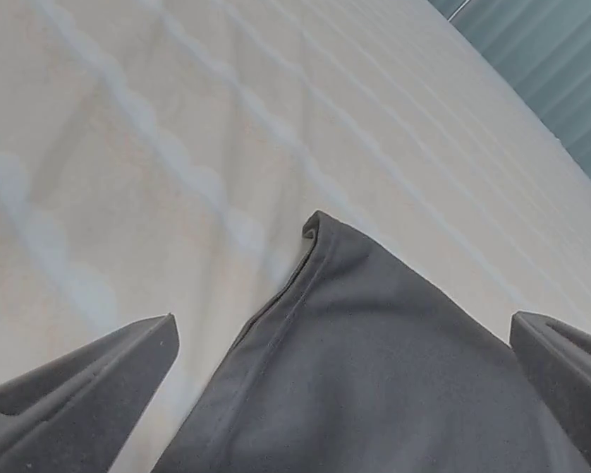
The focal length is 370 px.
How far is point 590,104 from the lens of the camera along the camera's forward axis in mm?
1143

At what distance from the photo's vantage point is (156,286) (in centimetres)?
15.2

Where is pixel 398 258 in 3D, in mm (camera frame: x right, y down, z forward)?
(69, 16, 245)

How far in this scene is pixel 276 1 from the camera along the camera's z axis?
0.34 m

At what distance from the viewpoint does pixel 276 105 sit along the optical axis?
25.0cm

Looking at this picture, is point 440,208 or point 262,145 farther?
point 440,208

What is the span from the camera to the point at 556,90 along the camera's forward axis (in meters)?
1.18

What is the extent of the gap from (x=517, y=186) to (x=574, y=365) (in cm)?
48.7

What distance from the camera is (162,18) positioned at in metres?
0.23

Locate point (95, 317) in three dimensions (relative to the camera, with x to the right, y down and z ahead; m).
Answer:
(-0.075, 0.033, 0.134)

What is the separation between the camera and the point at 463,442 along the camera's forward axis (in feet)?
0.63

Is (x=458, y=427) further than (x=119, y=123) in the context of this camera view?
Yes

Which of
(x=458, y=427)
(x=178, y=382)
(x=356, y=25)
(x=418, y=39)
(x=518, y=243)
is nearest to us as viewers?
(x=178, y=382)

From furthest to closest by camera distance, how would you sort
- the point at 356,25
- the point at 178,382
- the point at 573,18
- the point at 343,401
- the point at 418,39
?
the point at 573,18, the point at 418,39, the point at 356,25, the point at 343,401, the point at 178,382

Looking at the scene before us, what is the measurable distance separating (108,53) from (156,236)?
0.12 meters

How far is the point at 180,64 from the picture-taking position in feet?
0.71

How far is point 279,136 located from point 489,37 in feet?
4.72

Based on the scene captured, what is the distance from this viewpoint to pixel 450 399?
20.3 centimetres

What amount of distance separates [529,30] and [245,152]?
150.0 cm

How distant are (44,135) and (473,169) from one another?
0.42 meters

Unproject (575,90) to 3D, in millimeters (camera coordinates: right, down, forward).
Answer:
(1148, -546, 1142)

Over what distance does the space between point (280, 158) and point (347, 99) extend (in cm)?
12.5

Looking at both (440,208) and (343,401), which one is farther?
(440,208)
